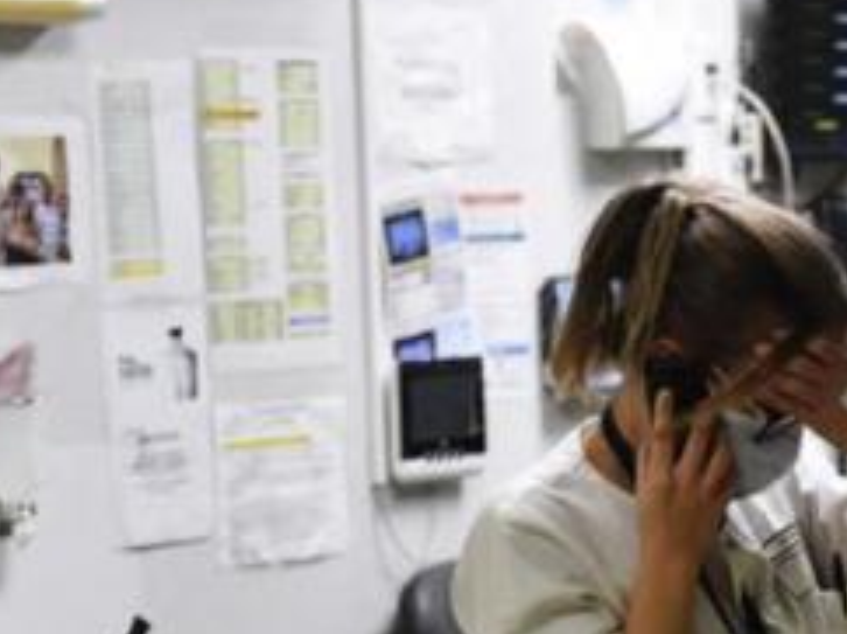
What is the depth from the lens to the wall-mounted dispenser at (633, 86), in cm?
557.8
